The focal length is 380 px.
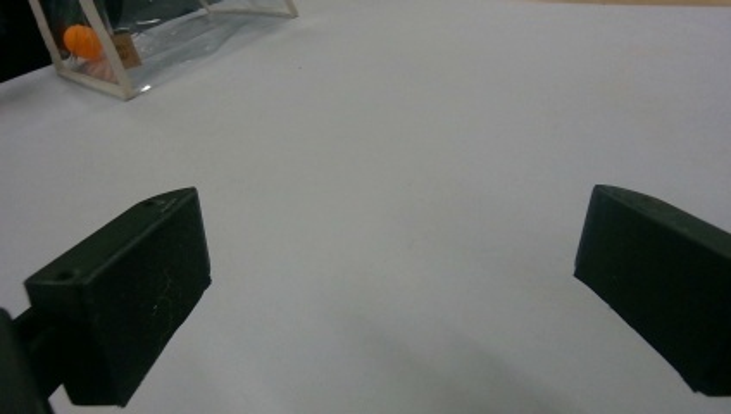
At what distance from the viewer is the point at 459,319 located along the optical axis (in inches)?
5.60

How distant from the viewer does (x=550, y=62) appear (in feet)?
0.93

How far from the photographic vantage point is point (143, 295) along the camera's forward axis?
0.213ft

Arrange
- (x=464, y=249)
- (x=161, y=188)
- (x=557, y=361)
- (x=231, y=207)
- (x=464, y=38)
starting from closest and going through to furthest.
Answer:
(x=557, y=361), (x=464, y=249), (x=231, y=207), (x=161, y=188), (x=464, y=38)

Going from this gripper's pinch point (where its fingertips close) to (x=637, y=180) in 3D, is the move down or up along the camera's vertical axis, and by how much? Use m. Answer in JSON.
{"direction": "up", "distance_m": 0.019}

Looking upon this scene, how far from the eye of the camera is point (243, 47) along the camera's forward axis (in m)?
0.44

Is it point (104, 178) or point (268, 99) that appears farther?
point (268, 99)

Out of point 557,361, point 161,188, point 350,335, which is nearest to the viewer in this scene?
point 557,361

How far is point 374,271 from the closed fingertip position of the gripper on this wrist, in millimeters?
59

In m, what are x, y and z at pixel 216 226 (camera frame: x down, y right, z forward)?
(0.011, -0.083, 0.209)

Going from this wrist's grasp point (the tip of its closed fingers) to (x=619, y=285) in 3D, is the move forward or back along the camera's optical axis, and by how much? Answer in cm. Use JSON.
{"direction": "back", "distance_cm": 3.4}

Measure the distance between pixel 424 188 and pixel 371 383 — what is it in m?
0.10

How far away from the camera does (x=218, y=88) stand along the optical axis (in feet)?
1.19

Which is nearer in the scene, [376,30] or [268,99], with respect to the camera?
[268,99]

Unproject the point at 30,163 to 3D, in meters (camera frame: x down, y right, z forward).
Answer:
(-0.037, -0.282, 0.314)

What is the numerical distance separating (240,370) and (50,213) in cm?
20.4

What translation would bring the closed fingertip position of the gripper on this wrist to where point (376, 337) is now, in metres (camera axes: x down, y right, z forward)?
(0.043, -0.004, 0.031)

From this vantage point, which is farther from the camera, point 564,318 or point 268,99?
point 268,99

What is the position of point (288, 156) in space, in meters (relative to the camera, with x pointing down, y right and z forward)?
(-0.034, -0.051, 0.250)

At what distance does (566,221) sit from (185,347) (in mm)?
173

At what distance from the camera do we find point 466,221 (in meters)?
0.18

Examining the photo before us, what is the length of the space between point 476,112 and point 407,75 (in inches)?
3.44

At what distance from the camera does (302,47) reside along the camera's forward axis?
408mm

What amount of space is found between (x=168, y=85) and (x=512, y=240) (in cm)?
38.2

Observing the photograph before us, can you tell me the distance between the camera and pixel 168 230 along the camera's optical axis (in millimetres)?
72

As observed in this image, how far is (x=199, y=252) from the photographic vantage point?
8.2 centimetres
